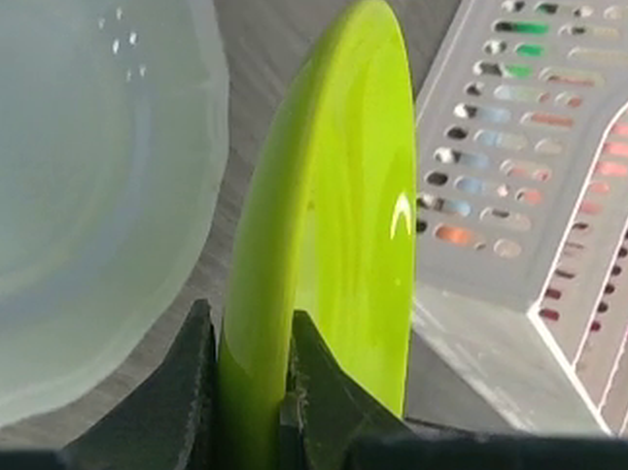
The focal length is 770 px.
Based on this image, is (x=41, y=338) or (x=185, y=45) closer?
(x=41, y=338)

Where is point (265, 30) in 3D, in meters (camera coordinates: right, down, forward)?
(-0.018, -0.073, 0.271)

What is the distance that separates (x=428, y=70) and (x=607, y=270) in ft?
0.423

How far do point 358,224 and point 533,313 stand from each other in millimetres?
136

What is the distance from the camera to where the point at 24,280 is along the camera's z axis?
0.208 m

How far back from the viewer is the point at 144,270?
9.22 inches

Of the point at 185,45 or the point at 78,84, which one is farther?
the point at 185,45

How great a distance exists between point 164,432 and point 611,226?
1.119 ft

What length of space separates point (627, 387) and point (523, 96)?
10.20 inches

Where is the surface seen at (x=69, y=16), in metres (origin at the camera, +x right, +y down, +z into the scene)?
(-0.067, -0.060, 0.205)

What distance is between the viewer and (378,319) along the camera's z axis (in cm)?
21.3

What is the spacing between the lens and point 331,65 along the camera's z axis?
0.397 ft

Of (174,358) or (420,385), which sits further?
(420,385)

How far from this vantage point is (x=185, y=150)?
0.801 feet

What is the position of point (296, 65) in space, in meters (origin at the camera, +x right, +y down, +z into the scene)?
(-0.007, -0.064, 0.289)

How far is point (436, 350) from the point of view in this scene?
0.443m

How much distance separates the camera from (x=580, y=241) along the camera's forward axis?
39.1 cm

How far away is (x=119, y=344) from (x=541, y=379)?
0.243 metres

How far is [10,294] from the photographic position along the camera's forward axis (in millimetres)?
204

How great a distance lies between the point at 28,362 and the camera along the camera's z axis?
0.203 meters

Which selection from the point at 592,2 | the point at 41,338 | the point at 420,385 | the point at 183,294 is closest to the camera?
the point at 41,338

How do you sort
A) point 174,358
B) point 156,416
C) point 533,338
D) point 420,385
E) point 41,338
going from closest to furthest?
point 156,416, point 174,358, point 41,338, point 533,338, point 420,385

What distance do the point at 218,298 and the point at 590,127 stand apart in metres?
0.169
